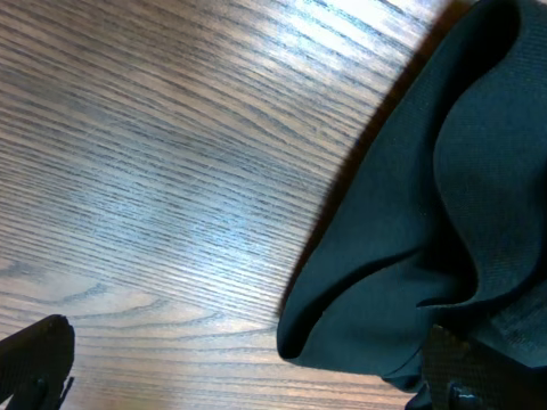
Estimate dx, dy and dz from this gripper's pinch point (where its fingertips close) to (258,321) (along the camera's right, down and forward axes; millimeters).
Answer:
(-2, 29, 106)

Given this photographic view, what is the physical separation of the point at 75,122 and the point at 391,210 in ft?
0.441

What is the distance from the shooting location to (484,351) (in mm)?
77

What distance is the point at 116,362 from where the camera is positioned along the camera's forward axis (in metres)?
0.209

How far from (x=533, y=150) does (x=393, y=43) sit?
0.237 feet

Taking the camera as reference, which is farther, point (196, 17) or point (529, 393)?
point (196, 17)

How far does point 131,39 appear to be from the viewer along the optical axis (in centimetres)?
12.4

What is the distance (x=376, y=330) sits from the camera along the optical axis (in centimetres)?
21.0

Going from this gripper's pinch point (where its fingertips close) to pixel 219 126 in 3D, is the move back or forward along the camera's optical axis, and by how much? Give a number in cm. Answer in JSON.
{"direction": "forward", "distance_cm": 4.8}

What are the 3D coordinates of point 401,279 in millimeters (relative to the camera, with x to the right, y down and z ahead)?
(64, 37, 188)

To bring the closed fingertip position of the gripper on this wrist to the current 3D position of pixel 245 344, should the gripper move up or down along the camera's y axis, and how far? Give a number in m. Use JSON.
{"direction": "down", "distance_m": 0.045}

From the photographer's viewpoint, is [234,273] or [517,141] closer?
[517,141]

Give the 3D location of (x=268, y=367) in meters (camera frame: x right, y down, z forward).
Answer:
(-0.003, 0.098, 0.222)

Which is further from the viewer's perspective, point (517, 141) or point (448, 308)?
point (448, 308)

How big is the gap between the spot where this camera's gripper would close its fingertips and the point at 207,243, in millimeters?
81

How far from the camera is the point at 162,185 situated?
153mm

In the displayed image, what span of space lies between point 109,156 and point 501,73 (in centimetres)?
14.8

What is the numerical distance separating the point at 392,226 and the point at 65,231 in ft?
0.484

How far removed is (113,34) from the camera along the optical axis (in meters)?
0.123

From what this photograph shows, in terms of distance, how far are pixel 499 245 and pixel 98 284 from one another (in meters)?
0.189

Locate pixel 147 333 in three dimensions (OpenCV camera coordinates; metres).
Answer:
(-0.069, 0.070, 0.198)

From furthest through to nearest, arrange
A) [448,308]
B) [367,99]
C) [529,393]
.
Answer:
[448,308], [367,99], [529,393]

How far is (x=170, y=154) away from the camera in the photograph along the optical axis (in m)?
0.147

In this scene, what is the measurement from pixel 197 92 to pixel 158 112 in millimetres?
17

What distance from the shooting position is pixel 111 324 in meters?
0.192

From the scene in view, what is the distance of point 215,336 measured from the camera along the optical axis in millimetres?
204

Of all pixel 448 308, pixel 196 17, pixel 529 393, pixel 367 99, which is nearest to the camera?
pixel 529 393
